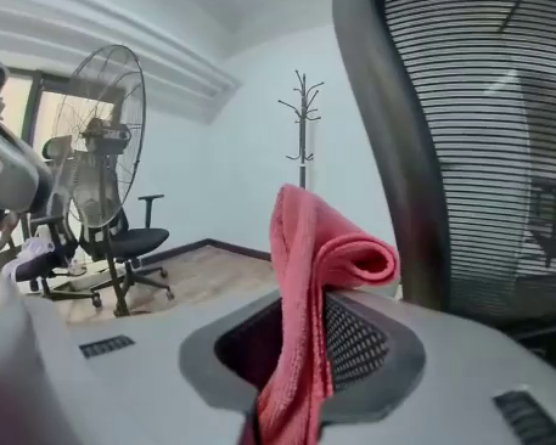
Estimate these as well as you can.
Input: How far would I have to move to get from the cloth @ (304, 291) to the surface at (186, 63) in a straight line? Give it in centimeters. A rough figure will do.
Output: ~232 centimeters
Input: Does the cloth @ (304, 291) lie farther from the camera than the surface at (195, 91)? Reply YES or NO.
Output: NO.
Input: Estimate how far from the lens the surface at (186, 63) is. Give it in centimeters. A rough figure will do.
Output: Depth: 141 centimeters.
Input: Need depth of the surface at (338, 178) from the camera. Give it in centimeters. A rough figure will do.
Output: It's 145 centimeters away.
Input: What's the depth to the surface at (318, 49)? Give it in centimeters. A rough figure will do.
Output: Roughly 129 centimeters.
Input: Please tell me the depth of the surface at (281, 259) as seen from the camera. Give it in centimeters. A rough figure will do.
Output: I'd estimate 10 centimeters.
